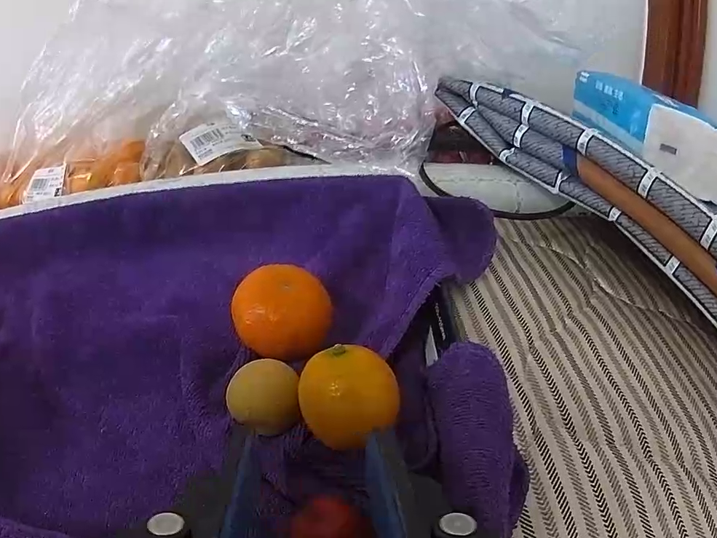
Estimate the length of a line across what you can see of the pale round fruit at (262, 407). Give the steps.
Actual size ≈ 2.5 cm
Opposite edges: (261, 359), (263, 434)
Size in pixels = √((263 - 261)² + (434 - 359)²) = 75 px
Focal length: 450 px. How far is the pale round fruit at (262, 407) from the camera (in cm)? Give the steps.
Distance from the camera = focal length × actual size / size in pixels = 450 × 2.5 / 75 = 15.0 cm
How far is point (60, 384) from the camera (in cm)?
17.8
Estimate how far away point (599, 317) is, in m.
0.192
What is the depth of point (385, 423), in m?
0.132
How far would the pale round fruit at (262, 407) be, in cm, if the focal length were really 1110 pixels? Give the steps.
Distance from the camera = focal length × actual size / size in pixels = 1110 × 2.5 / 75 = 37.0 cm
